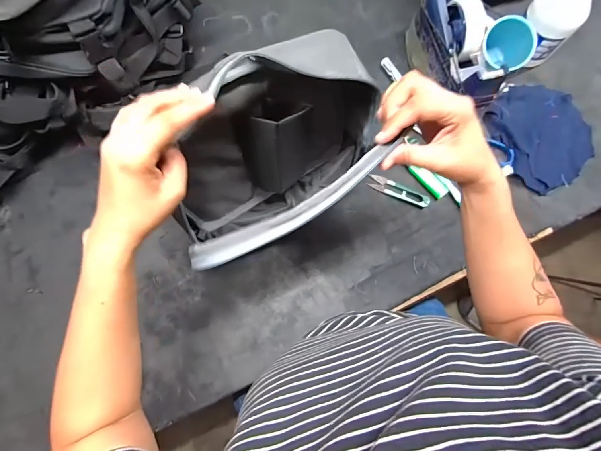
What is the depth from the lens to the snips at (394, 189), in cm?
50.9
